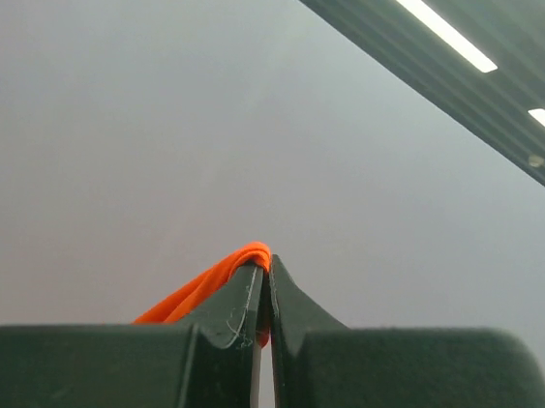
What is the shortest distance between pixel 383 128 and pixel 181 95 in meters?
0.277

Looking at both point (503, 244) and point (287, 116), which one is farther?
point (503, 244)

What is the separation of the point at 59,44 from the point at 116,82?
0.232ft

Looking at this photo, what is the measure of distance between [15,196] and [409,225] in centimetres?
50.5

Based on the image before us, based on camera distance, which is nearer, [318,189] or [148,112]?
[148,112]

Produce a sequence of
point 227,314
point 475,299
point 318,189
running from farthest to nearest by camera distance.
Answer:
point 475,299 → point 318,189 → point 227,314

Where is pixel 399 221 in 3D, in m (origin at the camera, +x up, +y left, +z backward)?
(-0.026, -0.182, -0.545)

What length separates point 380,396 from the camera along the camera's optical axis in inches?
1.14

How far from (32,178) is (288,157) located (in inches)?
11.89

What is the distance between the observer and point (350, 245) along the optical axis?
20.66 inches

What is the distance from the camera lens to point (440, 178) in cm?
56.2

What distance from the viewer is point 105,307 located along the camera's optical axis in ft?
1.442

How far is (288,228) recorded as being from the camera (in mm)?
500

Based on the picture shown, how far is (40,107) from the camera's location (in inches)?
16.46

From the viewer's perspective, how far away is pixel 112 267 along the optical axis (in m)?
0.441

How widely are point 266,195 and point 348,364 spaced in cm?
46.1

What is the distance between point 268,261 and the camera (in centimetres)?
13.3

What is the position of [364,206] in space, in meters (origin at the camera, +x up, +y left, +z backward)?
(-0.004, -0.128, -0.529)

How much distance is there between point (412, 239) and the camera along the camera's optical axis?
21.73 inches

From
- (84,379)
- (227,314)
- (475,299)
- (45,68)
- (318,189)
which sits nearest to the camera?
(84,379)

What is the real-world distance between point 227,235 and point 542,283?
20.87 inches

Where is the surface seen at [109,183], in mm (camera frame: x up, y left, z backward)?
(24, 189, -439)
